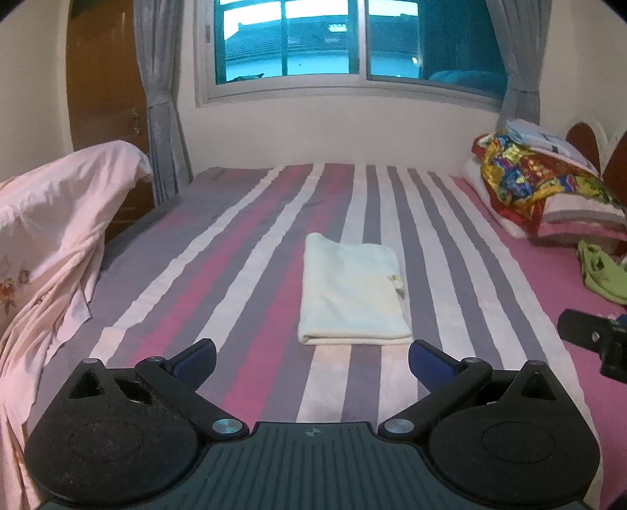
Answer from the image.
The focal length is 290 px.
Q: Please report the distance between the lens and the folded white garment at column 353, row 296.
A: approx. 0.502 metres
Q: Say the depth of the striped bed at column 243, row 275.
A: approx. 0.615 metres
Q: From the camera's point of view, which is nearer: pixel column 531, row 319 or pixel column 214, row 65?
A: pixel column 531, row 319
